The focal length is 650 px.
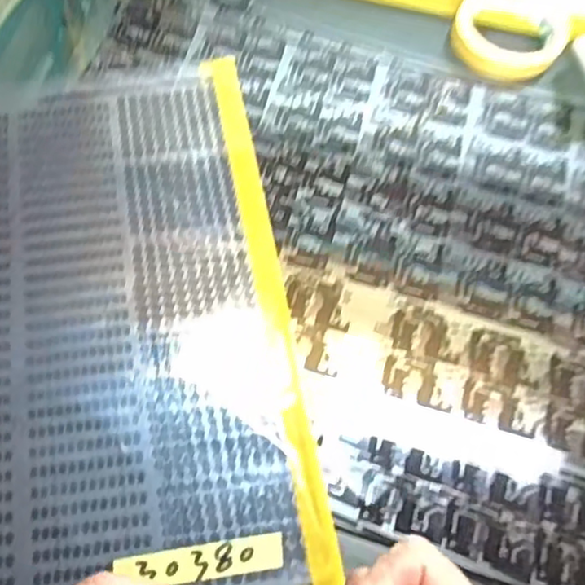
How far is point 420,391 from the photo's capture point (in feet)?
1.675

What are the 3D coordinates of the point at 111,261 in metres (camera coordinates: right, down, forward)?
(-0.147, -0.026, 0.512)

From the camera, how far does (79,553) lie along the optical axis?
16.98 inches

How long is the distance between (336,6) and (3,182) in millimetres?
427

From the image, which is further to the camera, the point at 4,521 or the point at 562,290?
the point at 562,290

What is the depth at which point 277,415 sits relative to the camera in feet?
1.582

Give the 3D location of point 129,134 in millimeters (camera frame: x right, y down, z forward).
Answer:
(-146, -142, 561)

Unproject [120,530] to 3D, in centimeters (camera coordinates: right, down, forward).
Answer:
(-11.8, 16.0, 44.1)

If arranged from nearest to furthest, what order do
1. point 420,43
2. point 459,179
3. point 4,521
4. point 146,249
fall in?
point 4,521
point 146,249
point 459,179
point 420,43

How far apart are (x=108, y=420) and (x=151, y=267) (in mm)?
124

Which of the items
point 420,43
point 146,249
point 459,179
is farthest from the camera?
point 420,43

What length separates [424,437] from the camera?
0.497 m

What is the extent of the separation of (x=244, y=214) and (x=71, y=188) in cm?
15.0

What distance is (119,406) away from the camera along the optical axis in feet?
1.547

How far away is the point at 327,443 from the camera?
1.589 feet

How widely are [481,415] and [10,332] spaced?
1.169 feet

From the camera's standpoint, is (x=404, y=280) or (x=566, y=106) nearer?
(x=404, y=280)

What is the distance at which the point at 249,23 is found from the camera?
0.632m

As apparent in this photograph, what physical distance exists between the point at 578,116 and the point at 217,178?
332 millimetres

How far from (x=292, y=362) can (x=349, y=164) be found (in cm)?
19.0

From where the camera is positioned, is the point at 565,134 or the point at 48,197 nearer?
the point at 48,197

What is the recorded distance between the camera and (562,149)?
2.017 feet

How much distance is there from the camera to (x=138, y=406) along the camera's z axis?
1.552 ft
